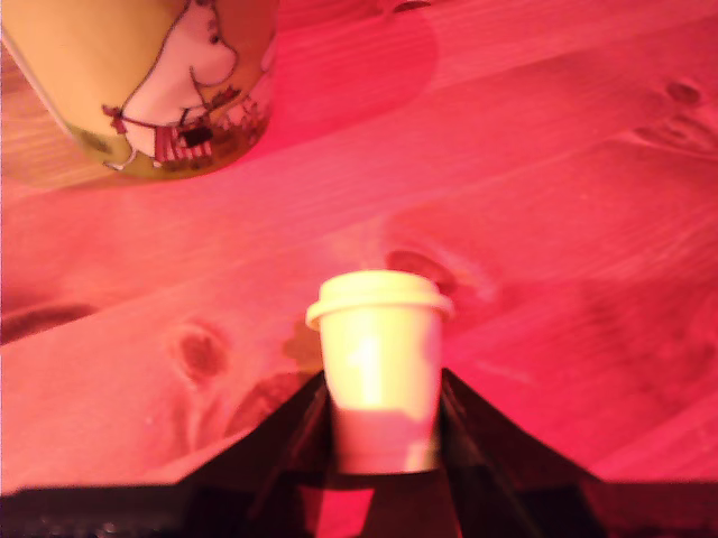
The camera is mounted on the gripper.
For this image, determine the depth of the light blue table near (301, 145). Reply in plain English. I can't spot any light blue table.
Locate the wooden table and estimate the distance from the camera (cm). (561, 224), 17.4 centimeters
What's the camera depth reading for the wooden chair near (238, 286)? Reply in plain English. I can't spot any wooden chair.
Give the pixel coordinates of a mug. (169, 79)
